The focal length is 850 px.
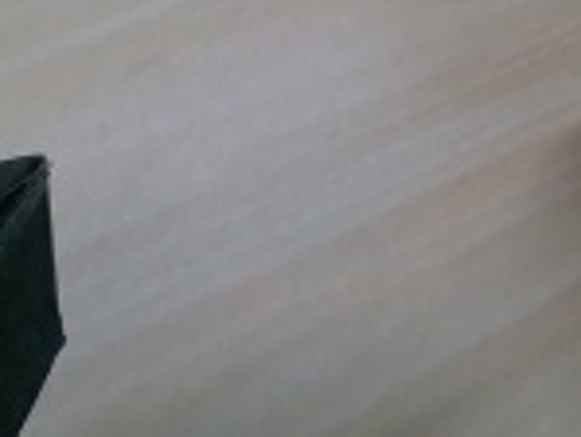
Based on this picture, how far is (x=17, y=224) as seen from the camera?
8.2cm

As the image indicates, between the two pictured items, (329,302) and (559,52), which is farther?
(559,52)

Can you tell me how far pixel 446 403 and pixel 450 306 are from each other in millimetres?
17

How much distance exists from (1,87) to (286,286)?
2.39 inches

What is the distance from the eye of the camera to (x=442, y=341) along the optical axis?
0.141m

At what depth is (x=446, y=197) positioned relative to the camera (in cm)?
15.4

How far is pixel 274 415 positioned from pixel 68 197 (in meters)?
0.049

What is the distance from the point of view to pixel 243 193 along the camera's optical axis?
0.146m

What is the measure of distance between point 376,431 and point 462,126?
0.062 meters

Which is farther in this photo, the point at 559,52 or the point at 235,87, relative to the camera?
the point at 559,52

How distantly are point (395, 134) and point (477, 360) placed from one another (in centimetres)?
4.4

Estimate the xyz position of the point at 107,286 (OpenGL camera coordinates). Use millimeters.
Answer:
(-29, -11, -134)

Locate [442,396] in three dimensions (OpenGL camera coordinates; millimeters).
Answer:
(24, -28, -137)

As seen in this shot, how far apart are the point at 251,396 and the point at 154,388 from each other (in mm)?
15

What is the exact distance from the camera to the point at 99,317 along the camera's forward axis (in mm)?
132

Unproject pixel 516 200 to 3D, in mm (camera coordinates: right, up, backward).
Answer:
(42, 3, -157)

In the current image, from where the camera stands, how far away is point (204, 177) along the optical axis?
0.146m

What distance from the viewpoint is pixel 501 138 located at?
0.163 meters

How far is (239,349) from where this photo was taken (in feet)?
0.439

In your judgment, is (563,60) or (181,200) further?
(563,60)

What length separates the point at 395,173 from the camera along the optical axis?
0.154 m
